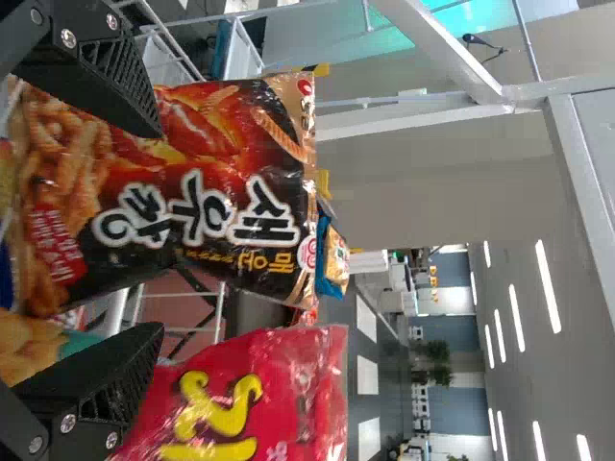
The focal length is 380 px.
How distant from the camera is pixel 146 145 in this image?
0.781ft

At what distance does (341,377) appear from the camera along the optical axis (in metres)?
0.230

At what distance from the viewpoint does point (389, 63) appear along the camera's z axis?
169.9 cm

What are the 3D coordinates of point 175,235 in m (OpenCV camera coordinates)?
(-0.082, 0.005, 0.228)

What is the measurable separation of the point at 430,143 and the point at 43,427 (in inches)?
59.74

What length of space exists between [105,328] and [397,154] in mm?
1357

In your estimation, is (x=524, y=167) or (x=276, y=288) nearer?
(x=276, y=288)

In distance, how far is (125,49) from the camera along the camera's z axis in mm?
127

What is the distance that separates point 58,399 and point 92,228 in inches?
5.49

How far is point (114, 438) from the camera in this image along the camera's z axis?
124mm

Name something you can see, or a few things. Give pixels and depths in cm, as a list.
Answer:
- pink bag (250, 394): 19.3 cm

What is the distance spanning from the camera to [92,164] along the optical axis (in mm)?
234

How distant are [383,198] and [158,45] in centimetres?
123.6

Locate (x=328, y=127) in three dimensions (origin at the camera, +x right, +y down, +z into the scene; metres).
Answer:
(0.014, -0.084, 0.315)

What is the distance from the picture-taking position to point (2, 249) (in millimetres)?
231

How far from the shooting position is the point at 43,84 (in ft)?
0.392

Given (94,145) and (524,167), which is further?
(524,167)
